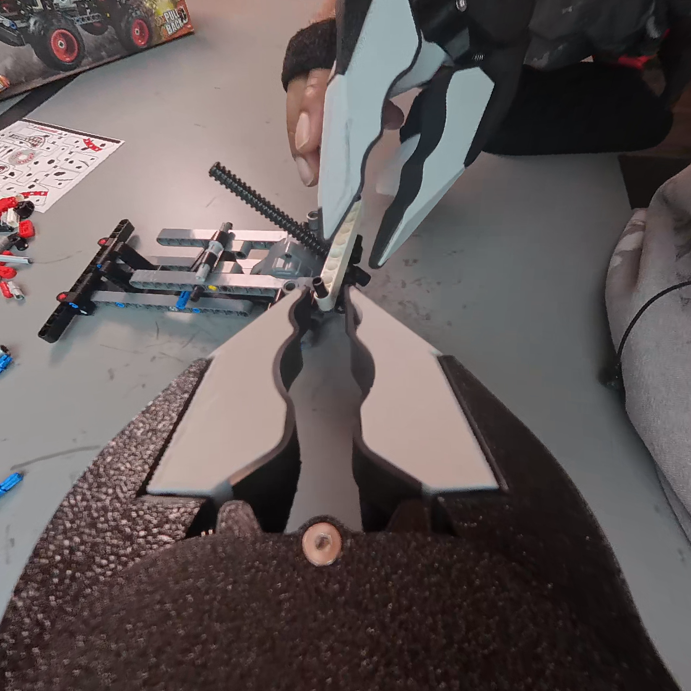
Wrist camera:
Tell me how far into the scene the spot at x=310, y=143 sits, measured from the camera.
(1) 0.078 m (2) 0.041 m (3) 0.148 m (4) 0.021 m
(3) 0.148 m
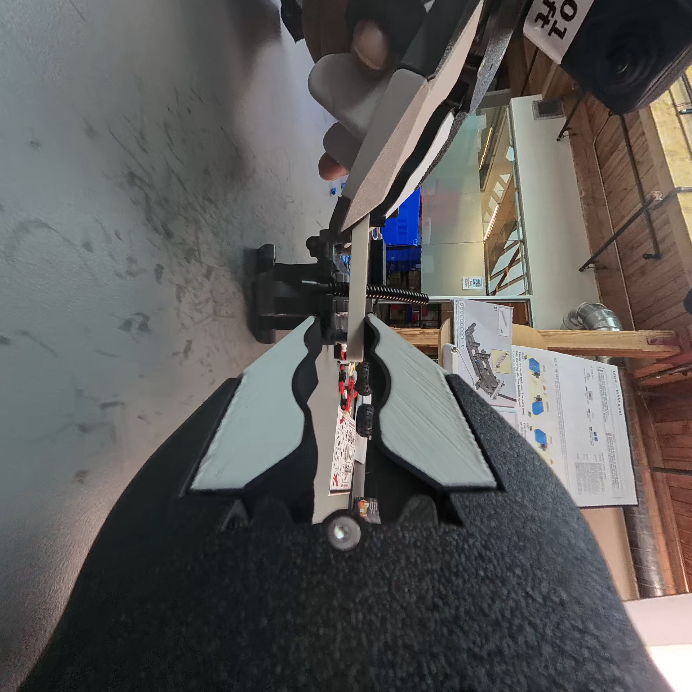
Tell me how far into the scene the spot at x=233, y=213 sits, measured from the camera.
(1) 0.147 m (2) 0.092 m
(1) 0.147 m
